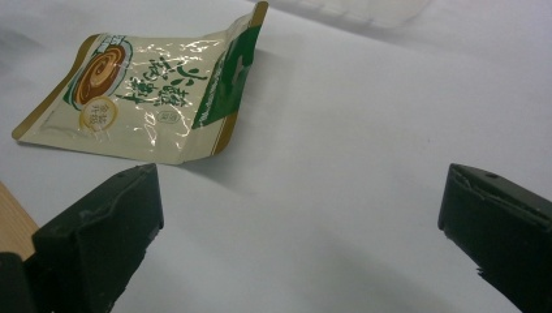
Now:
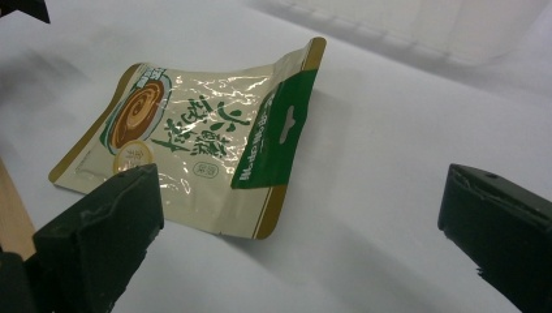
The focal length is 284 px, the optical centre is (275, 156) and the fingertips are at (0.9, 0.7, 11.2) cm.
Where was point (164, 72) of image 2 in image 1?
[124, 38]
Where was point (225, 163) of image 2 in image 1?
[186, 110]
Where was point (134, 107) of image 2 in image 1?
[97, 68]
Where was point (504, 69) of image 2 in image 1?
[414, 30]
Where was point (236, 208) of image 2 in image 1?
[196, 141]
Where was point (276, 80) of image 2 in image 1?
[228, 41]
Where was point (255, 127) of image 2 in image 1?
[211, 80]
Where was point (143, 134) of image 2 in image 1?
[107, 91]
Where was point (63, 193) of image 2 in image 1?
[28, 149]
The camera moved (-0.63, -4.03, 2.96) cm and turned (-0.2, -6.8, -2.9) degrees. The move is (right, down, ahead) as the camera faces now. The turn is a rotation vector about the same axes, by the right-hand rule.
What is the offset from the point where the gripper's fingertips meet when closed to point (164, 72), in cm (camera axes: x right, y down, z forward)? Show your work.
Match in image 1: (124, 38)
Lens distortion: small
Without the rotation = (124, 38) rotated by (0.2, 6.8, 2.9) degrees = (170, 37)
Parallax in y = 37 - 72 = -35 px
Pixels from centre = 37 - 156 = -119 px
Depth = (focal length * move down - pixels from centre * move ahead) / parallax = (284 * (-4.03) - (-119) * 2.96) / (-35) = (-1144.52 - (-352.24)) / (-35) = -792.28 / (-35) = 22.6 cm
Right of the camera = (x - centre x) * depth / focal length = (164 - 275) * 22.6 / 284 = -8.8 cm
Down from the camera = (y - centre y) * depth / focal length = (72 - 156) * 22.6 / 284 = -6.7 cm
From the fingertips = (right, down, depth) - fingertips = (-8.8, -6.7, 22.6) - (0.9, 0.7, 11.2) = (-9.7, -7.4, 11.4) cm
Is that point where the fingertips would close? no
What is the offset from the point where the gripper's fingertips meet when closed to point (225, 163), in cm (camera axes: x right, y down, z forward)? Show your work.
Match in image 1: (186, 110)
Lens distortion: small
Without the rotation = (186, 110) rotated by (0.2, 6.8, 2.9) degrees = (224, 107)
Parallax in y = 107 - 163 = -56 px
Pixels from centre = 107 - 156 = -49 px
Depth = (focal length * move down - pixels from centre * move ahead) / parallax = (284 * (-4.03) - (-49) * 2.96) / (-56) = (-1144.52 - (-145.04)) / (-56) = -999.48 / (-56) = 17.8 cm
Right of the camera = (x - centre x) * depth / focal length = (225 - 275) * 17.8 / 284 = -3.1 cm
Down from the camera = (y - centre y) * depth / focal length = (163 - 156) * 17.8 / 284 = 0.4 cm
From the fingertips = (right, down, depth) - fingertips = (-3.1, 0.4, 17.8) - (0.9, 0.7, 11.2) = (-4.0, -0.3, 6.6) cm
Is that point where the fingertips would close? no
